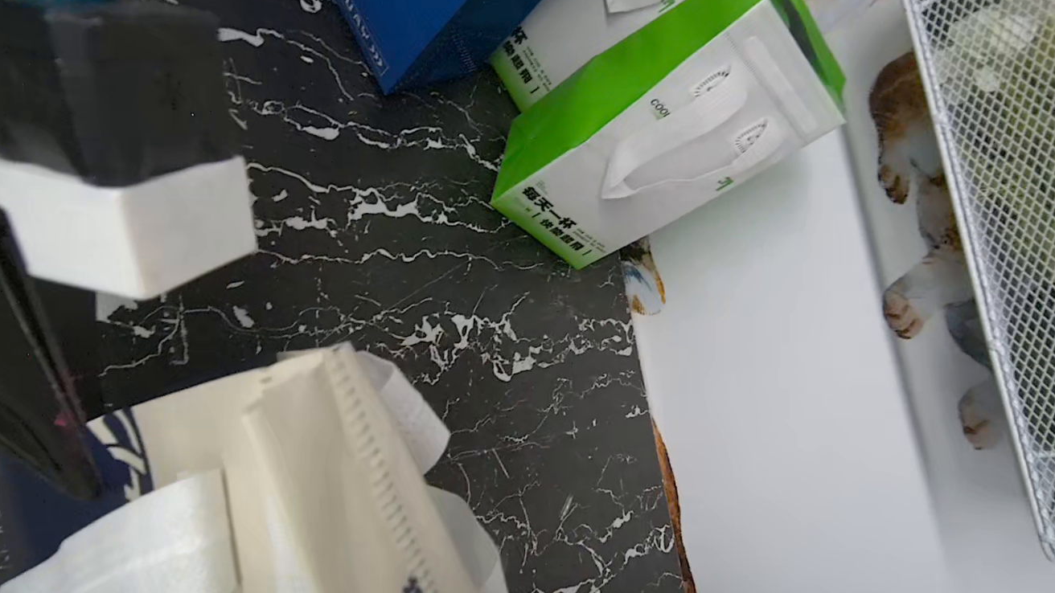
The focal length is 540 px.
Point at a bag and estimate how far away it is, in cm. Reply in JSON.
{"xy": [712, 92], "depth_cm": 35.2}
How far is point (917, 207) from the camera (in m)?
0.45
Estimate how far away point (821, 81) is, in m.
0.36
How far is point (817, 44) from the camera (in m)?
0.36
